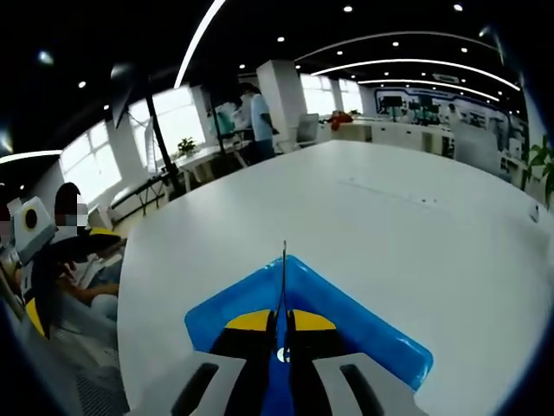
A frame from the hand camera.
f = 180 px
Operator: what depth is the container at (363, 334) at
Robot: 11.4cm
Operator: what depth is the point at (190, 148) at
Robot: 253.5cm
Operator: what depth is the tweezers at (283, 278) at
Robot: 17.7cm
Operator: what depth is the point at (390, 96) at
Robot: 320.8cm
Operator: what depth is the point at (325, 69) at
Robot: 370.7cm
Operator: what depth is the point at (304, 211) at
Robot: 35.6cm
